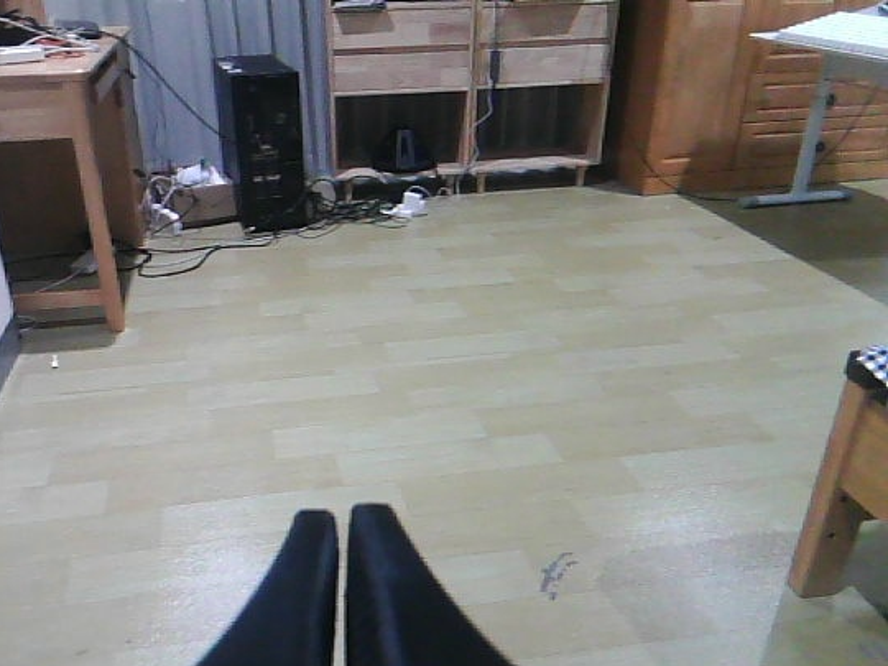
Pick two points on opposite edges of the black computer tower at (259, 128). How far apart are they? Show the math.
Physical size ≈ 66.0 cm
Edge pixels: (254, 56), (267, 231)
Size in the image = sqrt((267 - 254)^2 + (231 - 56)^2) = 175 px
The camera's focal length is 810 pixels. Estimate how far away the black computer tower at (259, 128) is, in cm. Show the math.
Depth = focal length * physical size / size in the image = 810 * 66.0 / 175 = 305.5 cm
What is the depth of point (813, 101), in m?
3.206
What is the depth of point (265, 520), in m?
1.565
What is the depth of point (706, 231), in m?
3.031
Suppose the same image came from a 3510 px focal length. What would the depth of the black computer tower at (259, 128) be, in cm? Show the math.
Depth = focal length * physical size / size in the image = 3510 * 66.0 / 175 = 1323.8 cm
